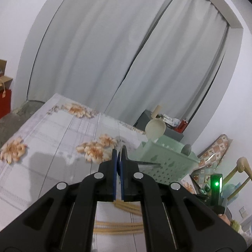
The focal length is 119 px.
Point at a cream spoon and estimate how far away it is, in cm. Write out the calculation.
Pixel: (155, 128)
Edges: (147, 138), (162, 120)
Span in pixels = √((162 - 147)² + (138 - 120)²) = 23 px
True span ≈ 6.3 cm
Distance from the camera = focal length × true span / span in pixels = 119 × 6.3 / 23 = 32.6 cm
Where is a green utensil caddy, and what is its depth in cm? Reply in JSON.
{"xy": [166, 160], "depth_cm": 27.0}
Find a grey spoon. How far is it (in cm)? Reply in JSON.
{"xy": [187, 149], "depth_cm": 27.6}
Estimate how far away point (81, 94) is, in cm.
120.8
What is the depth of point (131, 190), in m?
0.068
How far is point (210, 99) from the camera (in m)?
1.201
